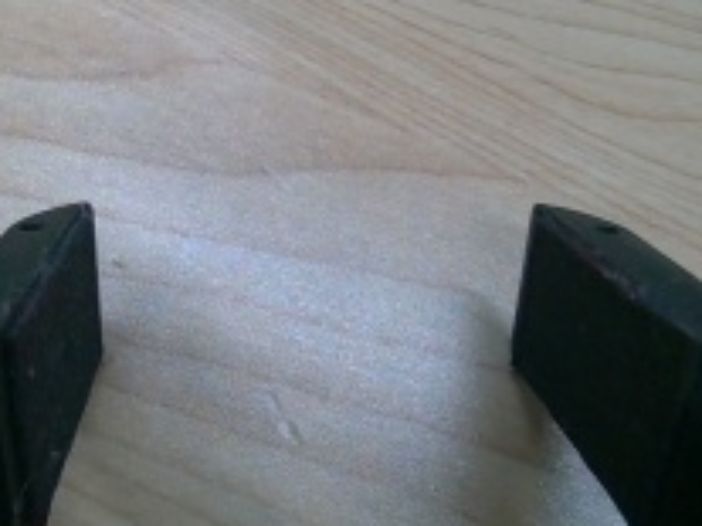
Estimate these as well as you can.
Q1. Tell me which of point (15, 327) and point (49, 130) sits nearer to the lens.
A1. point (15, 327)

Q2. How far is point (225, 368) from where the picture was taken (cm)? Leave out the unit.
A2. 10.6

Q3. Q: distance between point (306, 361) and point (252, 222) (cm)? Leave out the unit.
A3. 2.5

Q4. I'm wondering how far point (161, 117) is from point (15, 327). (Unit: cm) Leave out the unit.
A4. 6.8

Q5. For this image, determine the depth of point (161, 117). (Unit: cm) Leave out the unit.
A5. 12.4

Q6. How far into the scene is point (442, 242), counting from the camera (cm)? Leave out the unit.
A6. 12.0

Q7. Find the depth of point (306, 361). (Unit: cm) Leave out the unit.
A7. 10.8

